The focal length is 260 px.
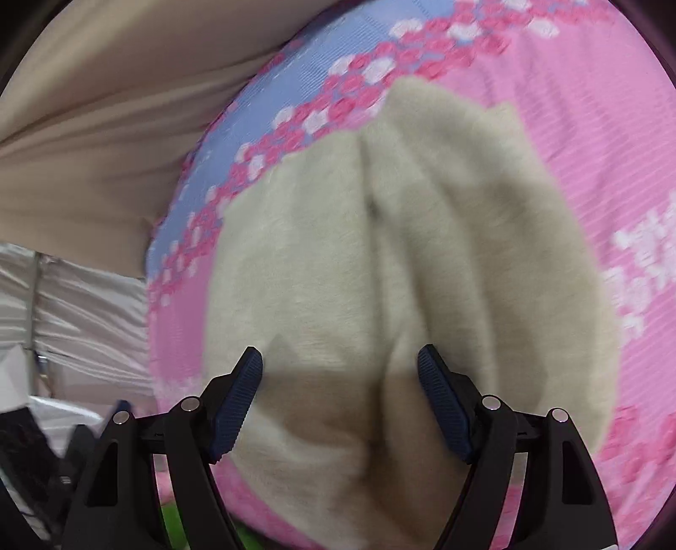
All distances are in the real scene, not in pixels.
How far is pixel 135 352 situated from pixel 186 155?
0.610 metres

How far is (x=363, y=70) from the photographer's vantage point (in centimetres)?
21.4

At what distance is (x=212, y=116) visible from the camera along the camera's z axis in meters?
0.468

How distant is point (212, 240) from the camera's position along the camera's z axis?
14.43 inches

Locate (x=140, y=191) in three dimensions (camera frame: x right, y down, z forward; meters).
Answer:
(-0.588, -0.275, 0.561)

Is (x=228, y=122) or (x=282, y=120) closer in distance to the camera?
(x=282, y=120)

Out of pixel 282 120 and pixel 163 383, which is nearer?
pixel 282 120

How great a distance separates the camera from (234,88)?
1.333 ft

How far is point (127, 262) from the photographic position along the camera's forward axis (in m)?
0.650

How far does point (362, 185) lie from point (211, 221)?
1.020 feet

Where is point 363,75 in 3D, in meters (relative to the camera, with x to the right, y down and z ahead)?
(0.026, -0.227, 0.214)

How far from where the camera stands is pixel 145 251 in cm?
70.0

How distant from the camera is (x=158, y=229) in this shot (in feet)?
2.100

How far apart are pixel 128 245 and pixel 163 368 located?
0.456 metres

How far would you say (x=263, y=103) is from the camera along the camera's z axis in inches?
12.98

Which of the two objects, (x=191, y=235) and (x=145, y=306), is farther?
(x=145, y=306)

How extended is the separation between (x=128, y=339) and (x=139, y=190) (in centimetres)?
46.1
